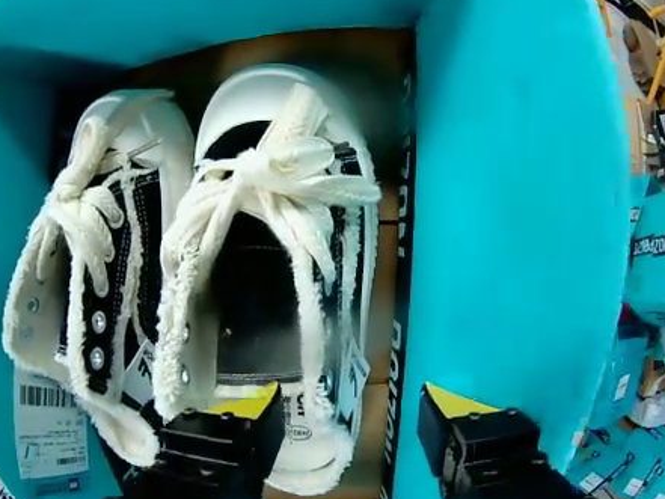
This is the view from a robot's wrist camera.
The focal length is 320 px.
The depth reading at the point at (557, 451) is 5.4 centimeters.
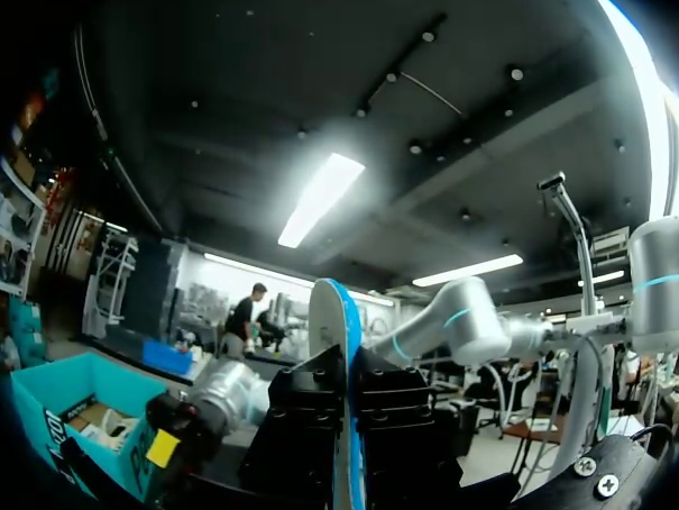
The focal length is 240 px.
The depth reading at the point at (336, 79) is 148.3 centimeters.
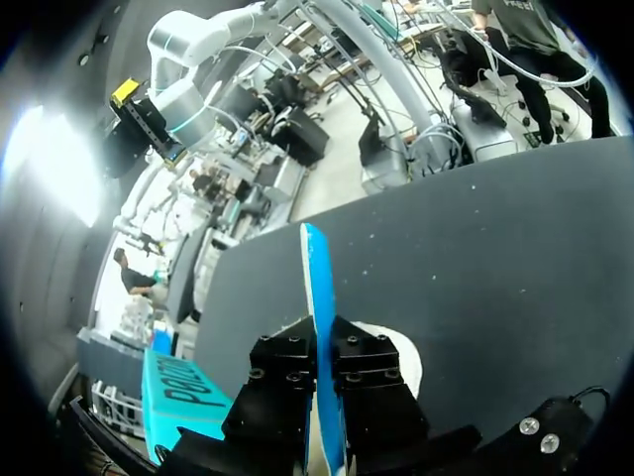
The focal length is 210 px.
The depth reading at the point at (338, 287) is 23.7 centimeters.
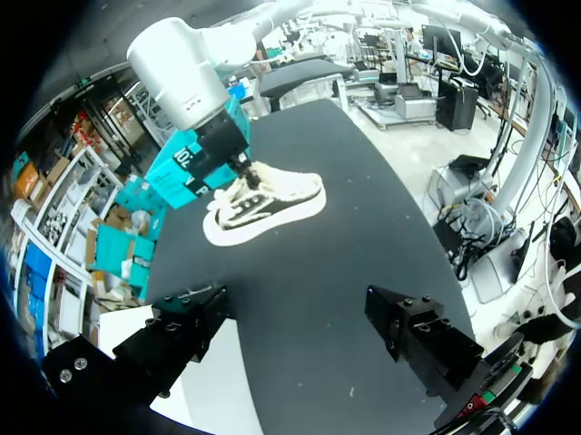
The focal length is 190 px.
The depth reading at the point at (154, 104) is 254.3 centimeters.
